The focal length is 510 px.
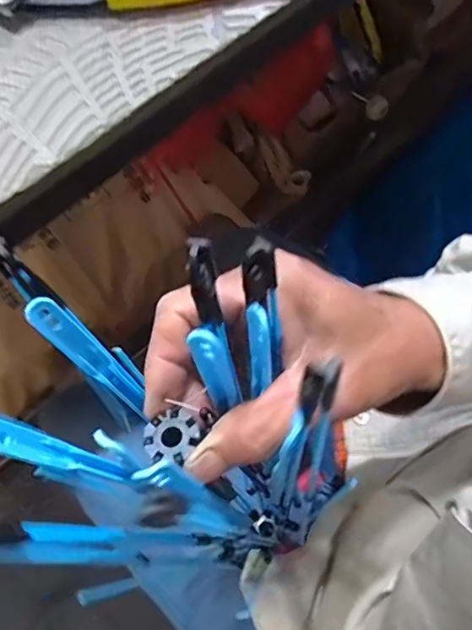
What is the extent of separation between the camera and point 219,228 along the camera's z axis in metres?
0.908

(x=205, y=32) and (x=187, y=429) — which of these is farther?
(x=205, y=32)

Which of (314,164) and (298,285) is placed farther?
(314,164)

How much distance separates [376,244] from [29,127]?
798 millimetres

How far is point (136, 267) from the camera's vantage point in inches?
35.04

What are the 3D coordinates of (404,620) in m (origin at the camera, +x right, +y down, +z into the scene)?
(0.082, 0.148, 0.242)

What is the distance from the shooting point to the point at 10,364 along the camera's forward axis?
79.7 cm

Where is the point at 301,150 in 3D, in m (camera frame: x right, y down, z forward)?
(0.113, -0.285, 0.946)

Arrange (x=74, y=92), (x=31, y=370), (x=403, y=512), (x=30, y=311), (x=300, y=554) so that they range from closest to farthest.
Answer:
1. (x=30, y=311)
2. (x=74, y=92)
3. (x=403, y=512)
4. (x=300, y=554)
5. (x=31, y=370)

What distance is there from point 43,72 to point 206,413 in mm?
206

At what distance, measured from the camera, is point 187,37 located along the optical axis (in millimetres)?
296

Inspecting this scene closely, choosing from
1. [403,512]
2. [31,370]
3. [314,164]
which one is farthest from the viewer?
[314,164]

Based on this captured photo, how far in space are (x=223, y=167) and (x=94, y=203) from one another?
0.785 feet

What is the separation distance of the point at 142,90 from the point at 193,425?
0.188 metres

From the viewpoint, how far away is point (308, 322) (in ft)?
0.625

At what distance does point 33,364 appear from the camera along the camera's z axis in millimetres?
819

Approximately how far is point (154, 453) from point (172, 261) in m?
0.747

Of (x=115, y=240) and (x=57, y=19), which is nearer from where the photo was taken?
(x=57, y=19)

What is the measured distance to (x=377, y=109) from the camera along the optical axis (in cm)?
86.5

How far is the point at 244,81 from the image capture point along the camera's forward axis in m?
0.748

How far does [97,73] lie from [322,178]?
906 millimetres

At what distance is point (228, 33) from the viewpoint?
0.979 feet

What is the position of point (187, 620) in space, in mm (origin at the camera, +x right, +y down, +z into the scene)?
(-39, 241, 385)
